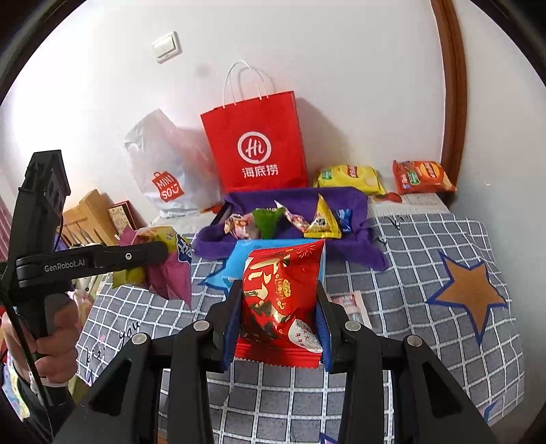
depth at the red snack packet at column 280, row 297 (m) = 0.090
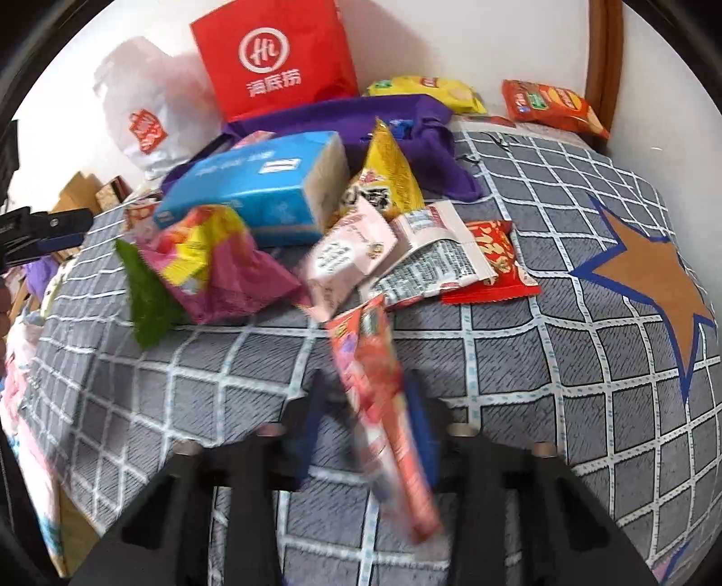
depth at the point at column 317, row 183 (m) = 0.162
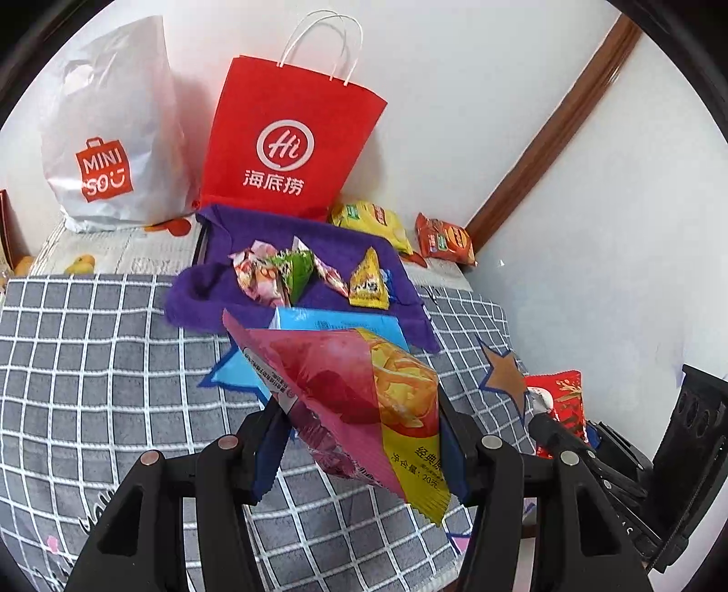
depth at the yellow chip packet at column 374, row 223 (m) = 0.534
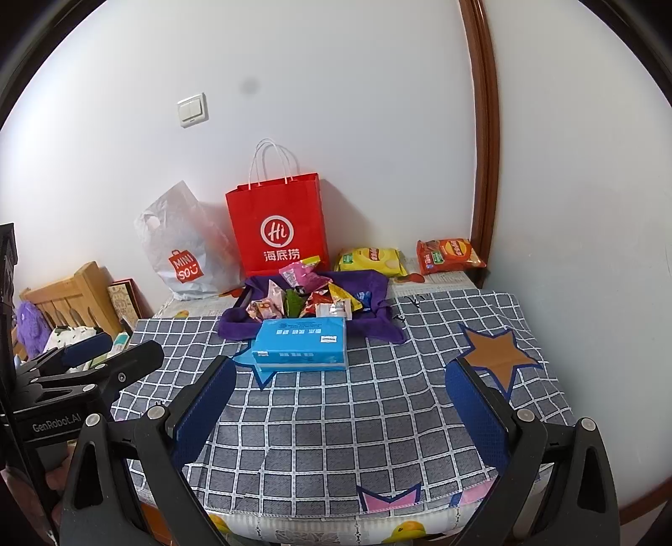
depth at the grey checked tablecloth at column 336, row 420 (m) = 0.331
